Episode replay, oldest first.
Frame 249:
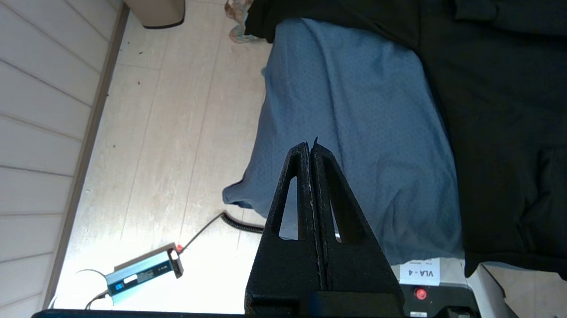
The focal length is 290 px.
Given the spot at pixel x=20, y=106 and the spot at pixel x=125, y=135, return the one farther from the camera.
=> spot at pixel x=125, y=135
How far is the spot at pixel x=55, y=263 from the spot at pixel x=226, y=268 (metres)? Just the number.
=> 0.646
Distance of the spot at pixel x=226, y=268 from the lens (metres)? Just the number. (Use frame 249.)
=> 1.027
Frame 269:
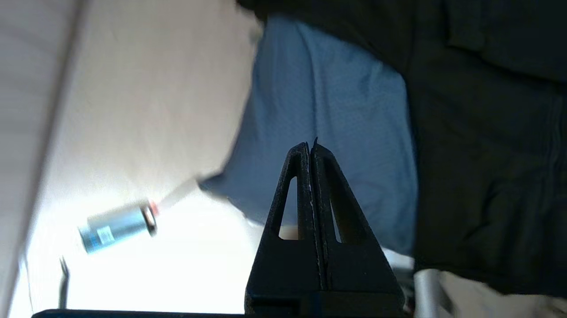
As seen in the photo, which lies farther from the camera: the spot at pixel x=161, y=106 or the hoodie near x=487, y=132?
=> spot at pixel x=161, y=106
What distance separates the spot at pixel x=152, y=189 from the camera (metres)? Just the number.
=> 1.076
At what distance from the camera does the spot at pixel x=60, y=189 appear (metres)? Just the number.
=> 1.071
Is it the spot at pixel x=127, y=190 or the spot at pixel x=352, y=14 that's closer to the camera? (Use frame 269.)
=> spot at pixel x=352, y=14
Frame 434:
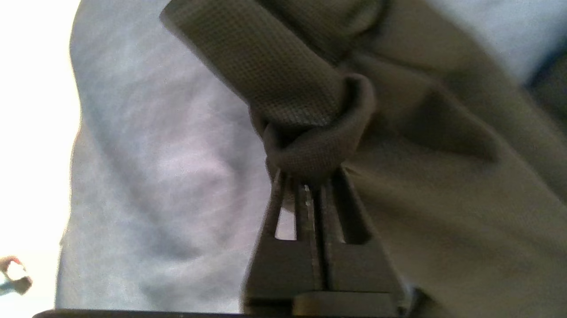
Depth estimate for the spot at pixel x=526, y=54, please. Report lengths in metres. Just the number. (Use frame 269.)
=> 0.456
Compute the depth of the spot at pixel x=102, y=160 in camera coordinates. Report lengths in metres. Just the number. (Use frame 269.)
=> 1.072
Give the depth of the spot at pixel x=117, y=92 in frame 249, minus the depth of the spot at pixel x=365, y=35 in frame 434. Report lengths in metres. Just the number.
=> 1.007
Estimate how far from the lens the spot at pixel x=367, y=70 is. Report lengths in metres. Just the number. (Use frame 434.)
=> 0.141
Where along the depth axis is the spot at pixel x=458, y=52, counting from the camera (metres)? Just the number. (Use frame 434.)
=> 0.151
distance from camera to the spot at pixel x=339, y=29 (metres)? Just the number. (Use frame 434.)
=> 0.133
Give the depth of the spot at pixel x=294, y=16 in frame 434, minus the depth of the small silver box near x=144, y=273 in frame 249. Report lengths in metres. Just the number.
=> -0.903
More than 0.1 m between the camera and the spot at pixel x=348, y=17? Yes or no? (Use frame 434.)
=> Yes
